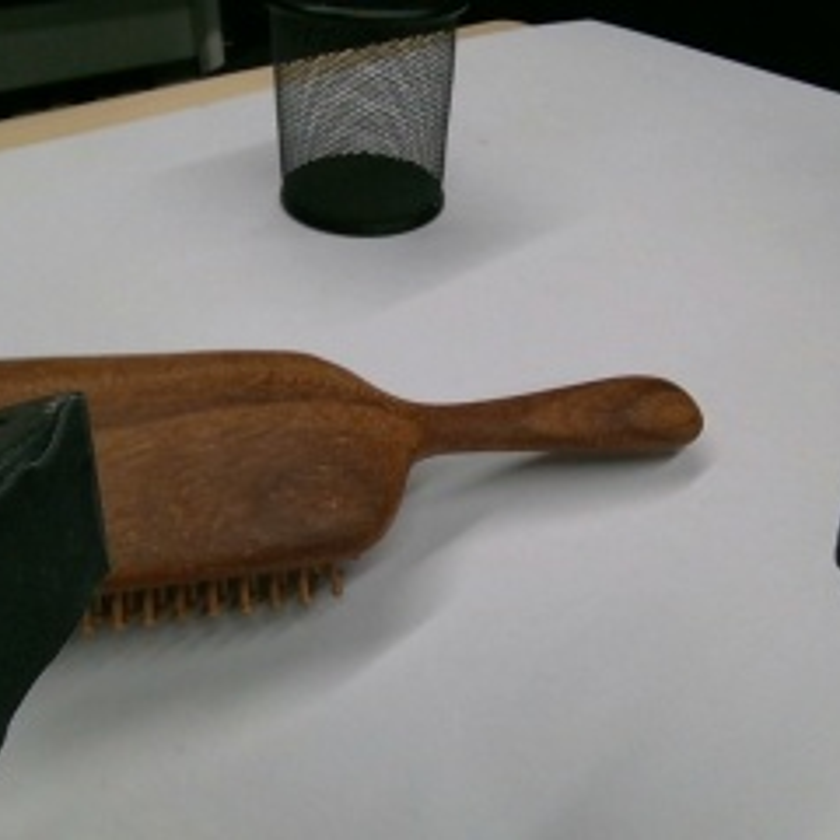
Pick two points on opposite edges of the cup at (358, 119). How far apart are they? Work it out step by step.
True span ~ 7.6 cm
Edges: (278, 119), (446, 119)
Span in the image = 446 - 278 = 168 px
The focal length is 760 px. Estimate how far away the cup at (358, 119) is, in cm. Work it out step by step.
Distance = focal length * true span / span in the image = 760 * 7.6 / 168 = 34.4 cm
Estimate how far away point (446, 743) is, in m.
0.176
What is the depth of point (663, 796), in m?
0.171
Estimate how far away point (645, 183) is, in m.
0.427
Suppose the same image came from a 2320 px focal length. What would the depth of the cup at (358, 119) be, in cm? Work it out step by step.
Distance = focal length * true span / span in the image = 2320 * 7.6 / 168 = 105.0 cm
